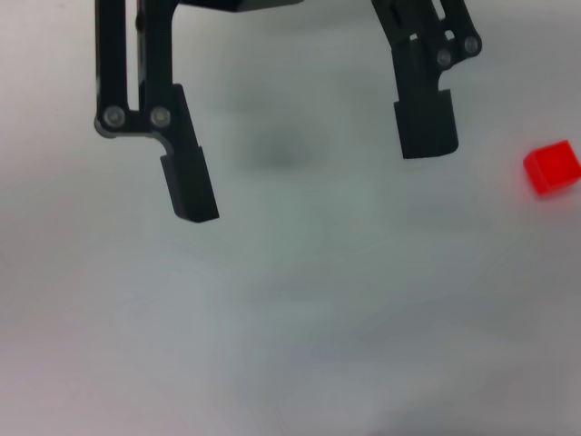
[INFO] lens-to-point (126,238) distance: 0.22 m
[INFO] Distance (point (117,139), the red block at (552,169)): 0.17 m
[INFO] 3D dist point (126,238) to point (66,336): 0.04 m
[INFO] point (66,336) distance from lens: 0.21 m
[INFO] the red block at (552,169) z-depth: 0.21 m
